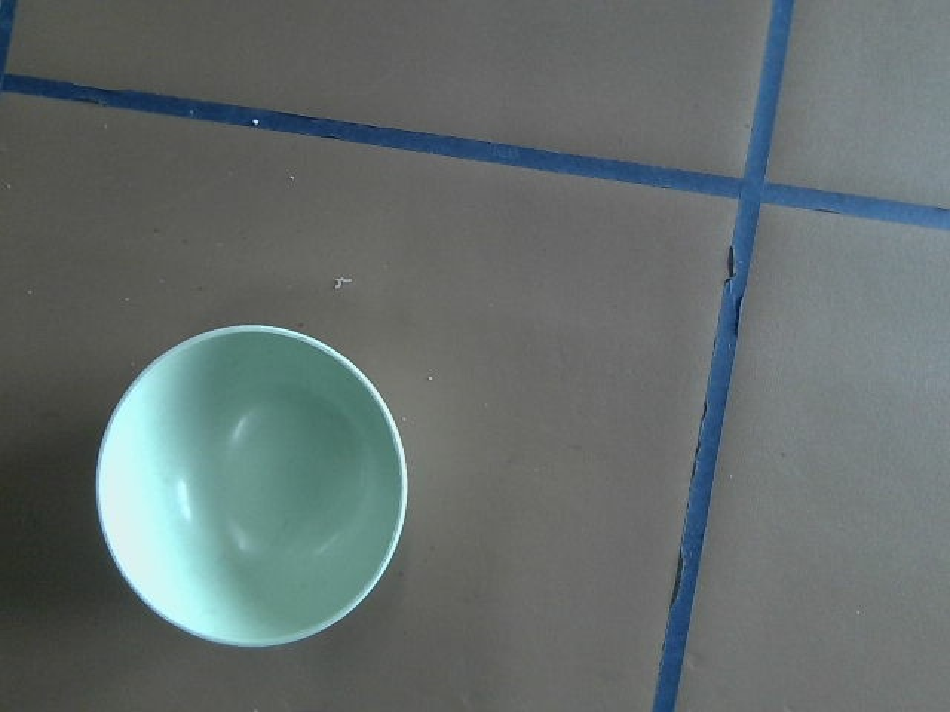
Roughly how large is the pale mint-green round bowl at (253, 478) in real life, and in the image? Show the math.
Real size ≈ 13.4 cm
Opposite edges: (251, 327), (251, 645)
Size in pixels = 645 - 327 = 318 px
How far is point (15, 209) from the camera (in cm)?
36.2
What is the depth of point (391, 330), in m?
0.346
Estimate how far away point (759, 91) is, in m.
0.336
